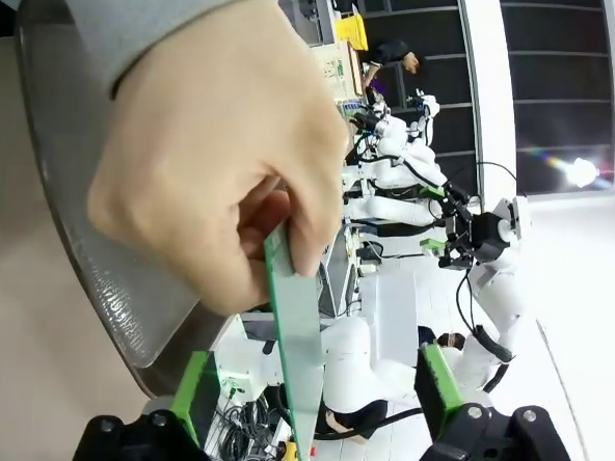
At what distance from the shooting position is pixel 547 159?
4.46 m

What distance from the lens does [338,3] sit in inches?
95.06

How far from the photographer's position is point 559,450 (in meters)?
0.08

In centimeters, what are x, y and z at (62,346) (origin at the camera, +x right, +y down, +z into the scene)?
(-29.1, 13.5, 36.4)

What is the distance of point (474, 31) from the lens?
4.11 m

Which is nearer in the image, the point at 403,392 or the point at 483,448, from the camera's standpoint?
the point at 483,448

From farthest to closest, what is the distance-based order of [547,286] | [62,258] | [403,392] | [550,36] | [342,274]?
[550,36] > [547,286] > [342,274] > [403,392] > [62,258]

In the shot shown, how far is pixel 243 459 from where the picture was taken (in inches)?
37.77

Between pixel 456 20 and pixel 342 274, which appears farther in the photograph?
pixel 456 20

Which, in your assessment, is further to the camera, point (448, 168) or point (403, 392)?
point (448, 168)

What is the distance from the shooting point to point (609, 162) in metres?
4.16

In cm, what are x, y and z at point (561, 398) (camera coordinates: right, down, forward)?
(215.2, 141.6, 243.4)

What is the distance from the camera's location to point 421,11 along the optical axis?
4.31m

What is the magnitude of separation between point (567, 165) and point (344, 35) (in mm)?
4045

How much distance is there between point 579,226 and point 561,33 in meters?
2.65

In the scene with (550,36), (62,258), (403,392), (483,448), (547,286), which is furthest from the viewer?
(550,36)

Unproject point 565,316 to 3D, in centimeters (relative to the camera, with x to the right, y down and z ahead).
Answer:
(261.7, 85.8, 310.3)

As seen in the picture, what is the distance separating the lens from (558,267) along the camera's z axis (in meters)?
3.64

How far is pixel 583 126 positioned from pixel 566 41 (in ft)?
4.03

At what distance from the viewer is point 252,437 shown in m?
1.02

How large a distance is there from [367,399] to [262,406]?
1.465ft

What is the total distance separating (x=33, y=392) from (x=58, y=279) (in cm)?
13.8

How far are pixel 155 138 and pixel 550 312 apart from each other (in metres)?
4.11
